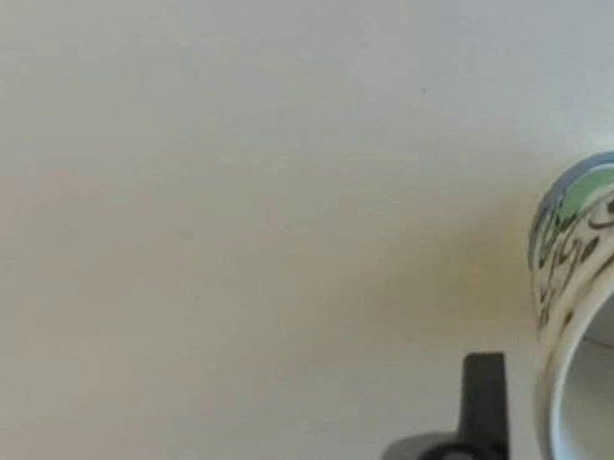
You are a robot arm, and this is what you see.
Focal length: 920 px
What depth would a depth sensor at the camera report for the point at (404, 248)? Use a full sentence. In camera coordinates, the point at (404, 248) has a depth of 0.297 m.
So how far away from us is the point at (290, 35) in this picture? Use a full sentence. In this image, the depth of the point at (290, 35) is roughly 0.282 m.
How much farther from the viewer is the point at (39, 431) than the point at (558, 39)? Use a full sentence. The depth gap between the point at (558, 39) and the farther point at (39, 431) is 0.053 m.
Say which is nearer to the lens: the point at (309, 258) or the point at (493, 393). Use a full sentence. For the point at (309, 258) versus the point at (493, 393), closer to the camera is the point at (493, 393).
